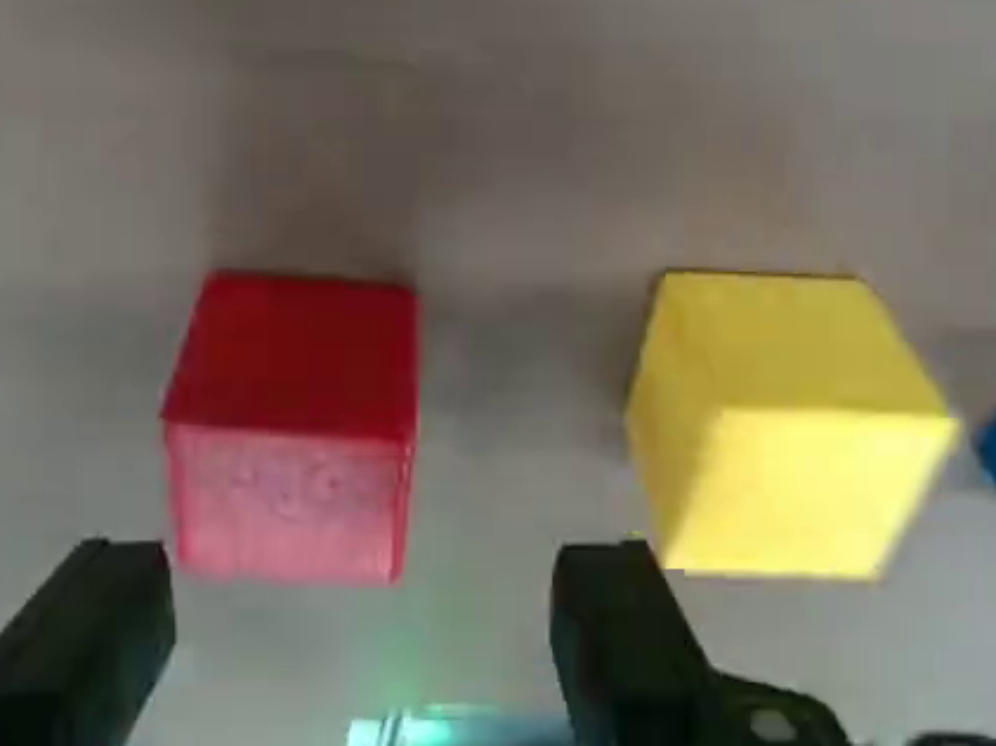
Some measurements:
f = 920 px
The estimated width of the red cube at pixel (291,395) is 5 cm.
